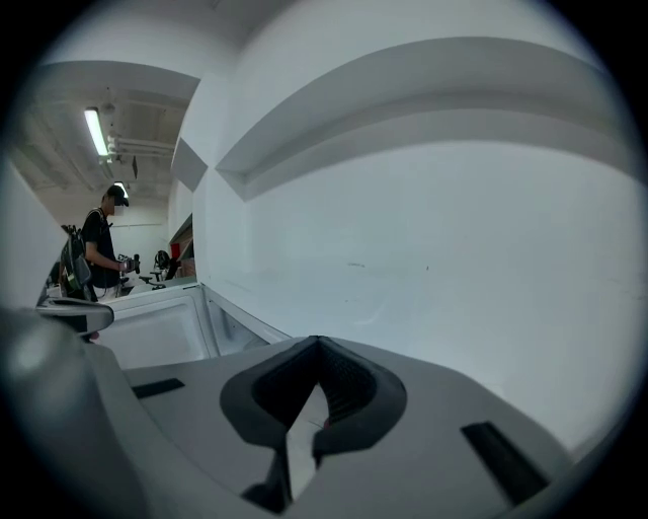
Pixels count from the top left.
From this vantage point, how far off is the white wall @ (424,233)?
approx. 29.9cm

From this vantage point, how far off is the surface at (433,145)?
approx. 25.5cm

From this vantage point, how far off is the surface at (273,133)?
approx. 41.3cm

From this vantage point, how far off is the surface at (214,152)?
approx. 54.6cm

From this vantage point, how far off is the surface at (378,222)?
approx. 35.6cm

From this vantage point, how far off is the surface at (376,256)?
approx. 36.7cm

Looking at this photo, is the surface at (207,153) farther from the camera than the surface at (376,241)? Reply YES or NO.
YES

